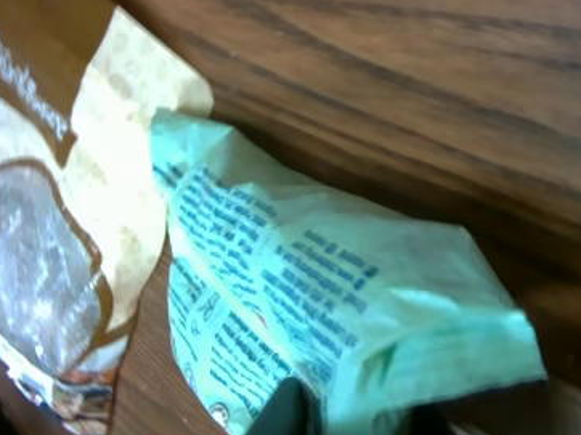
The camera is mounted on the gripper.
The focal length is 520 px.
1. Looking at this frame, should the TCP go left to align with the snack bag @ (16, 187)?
Yep
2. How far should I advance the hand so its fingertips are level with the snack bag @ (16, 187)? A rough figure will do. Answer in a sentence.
The forward distance from the fingertips along the gripper's pointing direction to the snack bag @ (16, 187) is 12 centimeters.
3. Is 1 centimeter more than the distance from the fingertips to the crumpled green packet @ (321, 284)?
Nope
